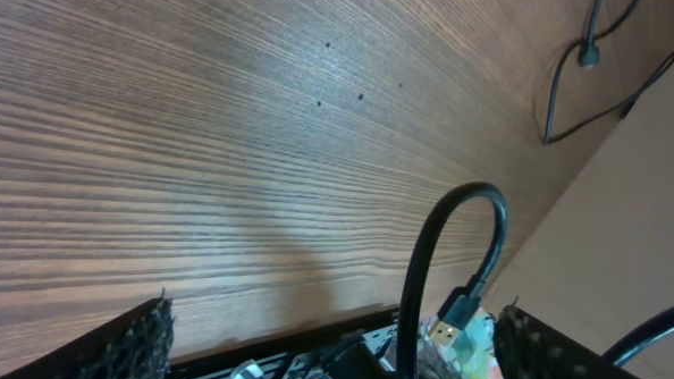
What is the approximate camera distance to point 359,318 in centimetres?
51.4

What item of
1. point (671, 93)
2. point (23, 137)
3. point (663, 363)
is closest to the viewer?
point (23, 137)

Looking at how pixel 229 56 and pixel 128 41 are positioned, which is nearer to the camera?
pixel 128 41

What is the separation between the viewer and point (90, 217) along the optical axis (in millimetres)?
209

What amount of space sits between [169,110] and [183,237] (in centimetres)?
9.6

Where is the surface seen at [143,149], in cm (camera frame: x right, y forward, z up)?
(-10.8, 20.5, 2.2)

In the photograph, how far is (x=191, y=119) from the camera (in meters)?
0.211

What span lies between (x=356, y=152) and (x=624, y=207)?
0.680 metres

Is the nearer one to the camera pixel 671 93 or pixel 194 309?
pixel 194 309

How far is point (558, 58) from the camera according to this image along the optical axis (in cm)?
43.0

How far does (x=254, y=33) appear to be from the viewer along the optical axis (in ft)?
0.670

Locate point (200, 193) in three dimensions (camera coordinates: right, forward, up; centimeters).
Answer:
(-9.0, 24.3, -0.3)

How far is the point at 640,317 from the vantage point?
2.263 ft

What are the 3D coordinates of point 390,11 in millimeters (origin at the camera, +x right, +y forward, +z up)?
(37, 250, 121)

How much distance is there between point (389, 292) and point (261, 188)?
0.323m

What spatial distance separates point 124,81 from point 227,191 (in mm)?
98

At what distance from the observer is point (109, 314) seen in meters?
0.256

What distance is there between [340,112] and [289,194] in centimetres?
7.6

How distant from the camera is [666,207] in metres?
0.670

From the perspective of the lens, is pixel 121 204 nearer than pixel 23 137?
No

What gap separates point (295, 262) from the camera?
35.1cm

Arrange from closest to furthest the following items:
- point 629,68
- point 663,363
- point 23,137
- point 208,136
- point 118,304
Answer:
point 23,137 → point 208,136 → point 118,304 → point 629,68 → point 663,363

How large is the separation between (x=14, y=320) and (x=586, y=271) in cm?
89.0
